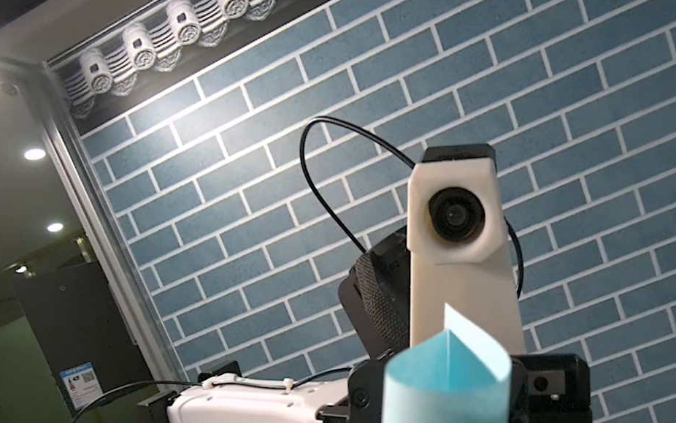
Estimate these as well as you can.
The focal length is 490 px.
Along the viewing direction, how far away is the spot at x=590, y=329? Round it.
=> Estimated at 62 cm.
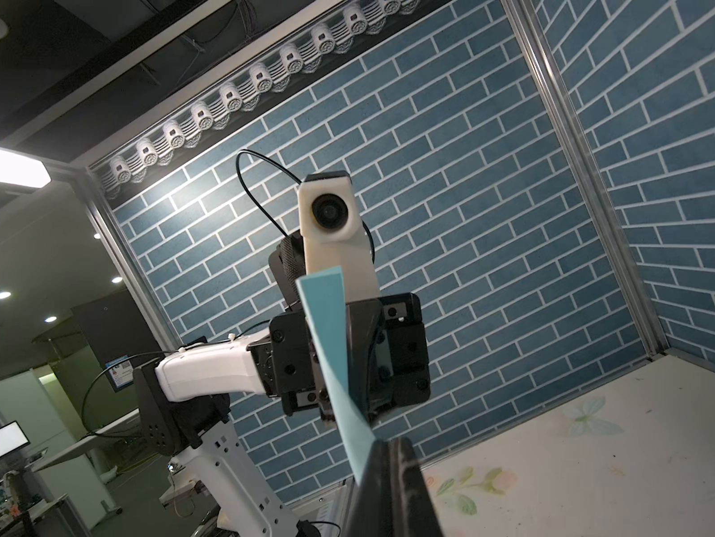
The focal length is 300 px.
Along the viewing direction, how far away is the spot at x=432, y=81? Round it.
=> Estimated at 64 cm.
